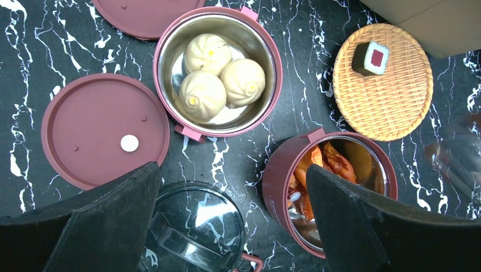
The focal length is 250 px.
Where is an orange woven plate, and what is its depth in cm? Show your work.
Position in the image: (383, 102)
Edges: (383, 24), (383, 140)
Size in pixels = 140 - 24 = 116 px
Actual size ≈ 17.7 cm
Distance = focal length × actual size / size in pixels = 250 × 17.7 / 116 = 38.1 cm
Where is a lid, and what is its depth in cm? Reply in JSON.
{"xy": [105, 128], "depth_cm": 30.3}
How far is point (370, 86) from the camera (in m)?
0.38
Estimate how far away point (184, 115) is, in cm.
29.0
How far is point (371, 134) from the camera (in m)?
0.36
